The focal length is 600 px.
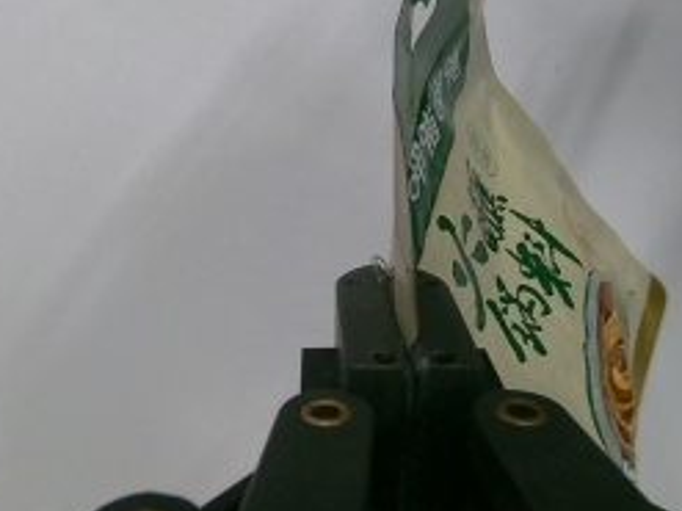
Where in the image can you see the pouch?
(512, 266)

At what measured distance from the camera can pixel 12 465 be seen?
0.637ft

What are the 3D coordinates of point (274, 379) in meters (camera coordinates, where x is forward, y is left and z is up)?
(0.210, 0.024, -0.044)

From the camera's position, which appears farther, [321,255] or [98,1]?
[98,1]

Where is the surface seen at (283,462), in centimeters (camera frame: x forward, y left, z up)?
(6.6, 0.7, -2.3)

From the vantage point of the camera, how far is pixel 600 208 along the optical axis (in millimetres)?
247

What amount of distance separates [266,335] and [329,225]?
5.2cm

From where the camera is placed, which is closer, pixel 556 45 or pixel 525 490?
pixel 525 490

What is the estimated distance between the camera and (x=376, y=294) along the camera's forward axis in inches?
4.77

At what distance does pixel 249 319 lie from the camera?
0.221 m

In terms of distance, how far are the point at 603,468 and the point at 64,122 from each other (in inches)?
10.15

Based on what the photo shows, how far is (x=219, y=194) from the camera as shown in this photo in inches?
9.64

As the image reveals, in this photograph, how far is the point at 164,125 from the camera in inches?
10.24

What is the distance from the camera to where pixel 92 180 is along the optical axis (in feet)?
0.808

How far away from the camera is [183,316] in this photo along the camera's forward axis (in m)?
0.220

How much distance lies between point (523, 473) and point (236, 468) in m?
0.151

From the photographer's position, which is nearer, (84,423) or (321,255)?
(84,423)

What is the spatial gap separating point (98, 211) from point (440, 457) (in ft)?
0.649
